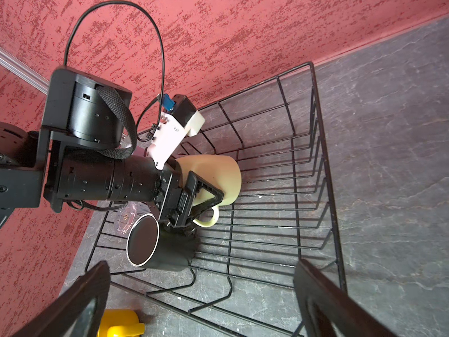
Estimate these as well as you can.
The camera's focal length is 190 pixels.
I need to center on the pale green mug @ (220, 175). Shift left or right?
right
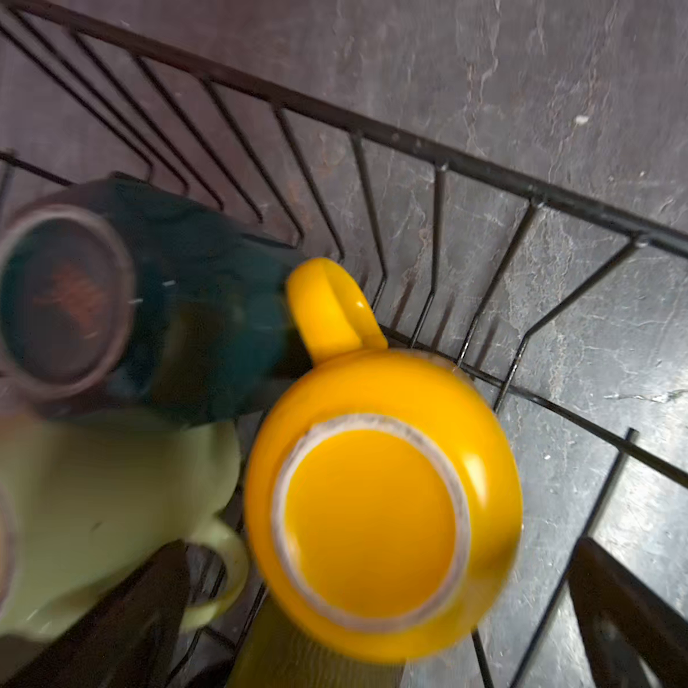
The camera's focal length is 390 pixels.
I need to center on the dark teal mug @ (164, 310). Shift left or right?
left
